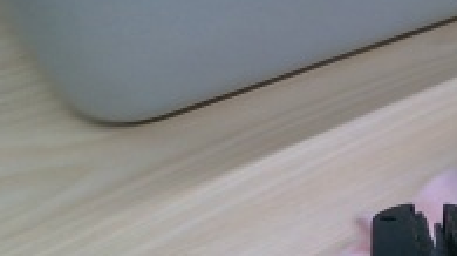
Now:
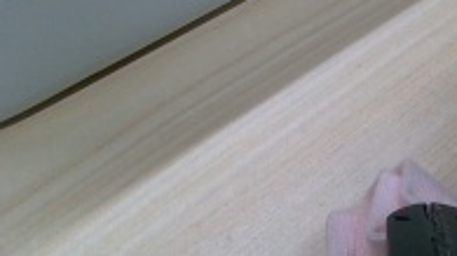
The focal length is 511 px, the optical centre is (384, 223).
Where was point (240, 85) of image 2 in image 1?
[316, 118]
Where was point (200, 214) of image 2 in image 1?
[282, 194]
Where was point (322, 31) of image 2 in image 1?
[377, 92]
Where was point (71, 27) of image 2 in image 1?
[216, 61]
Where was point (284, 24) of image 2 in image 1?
[351, 84]
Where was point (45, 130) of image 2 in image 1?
[180, 127]
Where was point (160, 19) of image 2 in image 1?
[269, 67]
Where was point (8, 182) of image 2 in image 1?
[152, 155]
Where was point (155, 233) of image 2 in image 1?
[250, 201]
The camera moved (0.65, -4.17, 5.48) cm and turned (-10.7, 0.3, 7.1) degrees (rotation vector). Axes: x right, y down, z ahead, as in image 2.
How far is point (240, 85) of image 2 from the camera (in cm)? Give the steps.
Same point in image 1: (316, 118)
Lens distortion: small
Without the rotation = (316, 118) rotated by (10.7, -0.3, -7.1) degrees = (290, 24)
Parallax in y = 24 - 85 = -61 px
Pixels from centre = 24 - 223 = -199 px
Depth = (focal length × move down - pixels from centre × move ahead) / parallax = (511 × (-4.17) - (-199) × 5.48) / (-61) = (-2130.87 - (-1090.52)) / (-61) = -1040.35 / (-61) = 17.1 cm
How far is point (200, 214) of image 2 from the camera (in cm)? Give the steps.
Same point in image 1: (282, 194)
Lens distortion: small
Without the rotation = (282, 194) rotated by (10.7, -0.3, -7.1) degrees = (268, 110)
Parallax in y = 110 - 214 = -104 px
Pixels from centre = 110 - 223 = -113 px
Depth = (focal length × move down - pixels from centre × move ahead) / parallax = (511 × (-4.17) - (-113) × 5.48) / (-104) = (-2130.87 - (-619.24)) / (-104) = -1511.63 / (-104) = 14.5 cm
